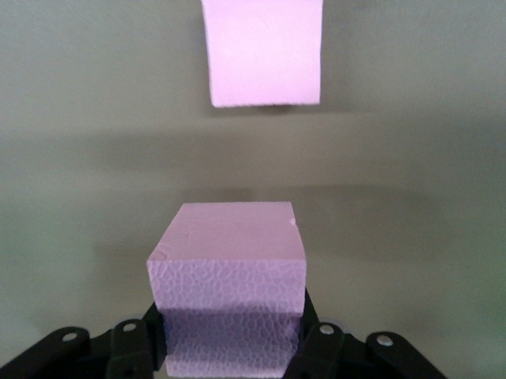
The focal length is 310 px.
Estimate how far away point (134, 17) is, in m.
0.204
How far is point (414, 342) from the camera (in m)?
0.305
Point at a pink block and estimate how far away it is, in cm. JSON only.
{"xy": [227, 262], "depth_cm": 11.2}
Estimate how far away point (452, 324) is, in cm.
29.5
